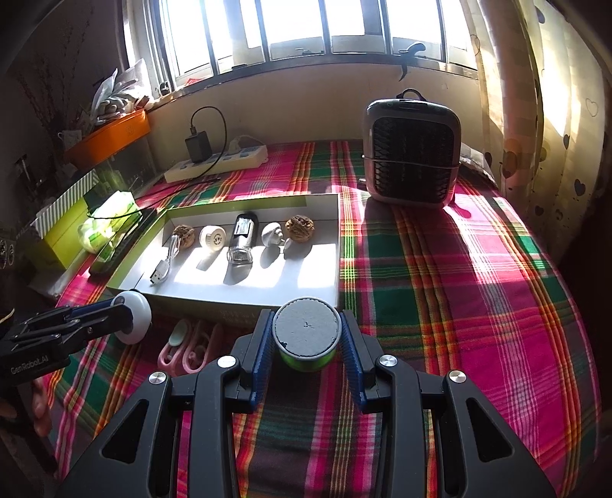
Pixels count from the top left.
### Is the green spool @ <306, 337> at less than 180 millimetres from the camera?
Yes.

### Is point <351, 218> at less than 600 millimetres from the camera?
Yes.

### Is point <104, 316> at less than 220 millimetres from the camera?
Yes.

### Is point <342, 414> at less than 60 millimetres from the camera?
No.

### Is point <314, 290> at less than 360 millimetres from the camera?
Yes.

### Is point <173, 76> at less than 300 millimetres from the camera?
No.

